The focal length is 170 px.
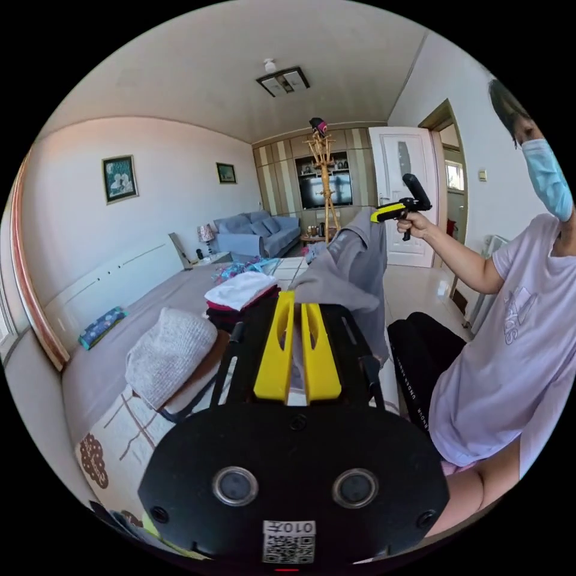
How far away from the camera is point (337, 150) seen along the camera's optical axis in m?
3.43

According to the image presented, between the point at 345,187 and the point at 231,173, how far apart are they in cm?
298.0

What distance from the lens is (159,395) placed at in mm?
346

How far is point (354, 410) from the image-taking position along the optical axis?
0.159ft

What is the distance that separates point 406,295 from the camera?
203.7cm

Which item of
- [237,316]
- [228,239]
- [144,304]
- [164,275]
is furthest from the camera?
[228,239]

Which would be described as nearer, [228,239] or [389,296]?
[389,296]

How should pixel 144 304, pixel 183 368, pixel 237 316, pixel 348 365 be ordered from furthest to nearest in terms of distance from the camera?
1. pixel 144 304
2. pixel 237 316
3. pixel 183 368
4. pixel 348 365

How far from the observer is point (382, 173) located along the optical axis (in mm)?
2111

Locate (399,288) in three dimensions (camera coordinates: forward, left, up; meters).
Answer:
(2.193, -1.604, 0.062)

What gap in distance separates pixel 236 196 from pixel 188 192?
1435mm

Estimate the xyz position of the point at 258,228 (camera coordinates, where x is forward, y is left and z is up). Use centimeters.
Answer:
(375.1, 75.7, 150.7)

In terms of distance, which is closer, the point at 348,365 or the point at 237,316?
the point at 348,365

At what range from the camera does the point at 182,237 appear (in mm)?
2406

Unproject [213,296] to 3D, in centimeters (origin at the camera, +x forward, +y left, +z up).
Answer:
(87.8, 43.2, -2.0)

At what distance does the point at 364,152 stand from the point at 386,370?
5.00m

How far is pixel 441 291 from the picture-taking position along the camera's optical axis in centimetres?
190.9

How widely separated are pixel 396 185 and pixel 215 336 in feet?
10.55

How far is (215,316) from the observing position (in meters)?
0.88

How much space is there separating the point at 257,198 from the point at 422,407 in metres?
5.35

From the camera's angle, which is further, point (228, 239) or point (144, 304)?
point (228, 239)

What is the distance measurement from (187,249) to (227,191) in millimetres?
1800

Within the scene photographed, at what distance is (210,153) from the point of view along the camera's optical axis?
2.66m
